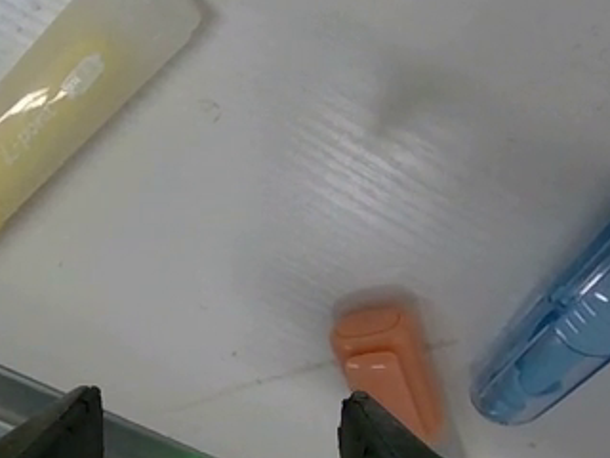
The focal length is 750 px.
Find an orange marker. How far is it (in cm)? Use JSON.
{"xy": [376, 342], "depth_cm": 20.3}
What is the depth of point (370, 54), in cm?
16.9
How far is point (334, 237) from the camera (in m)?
0.199
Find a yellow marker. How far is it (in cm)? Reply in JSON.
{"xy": [136, 14], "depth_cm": 16.4}
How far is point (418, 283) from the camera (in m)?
0.204
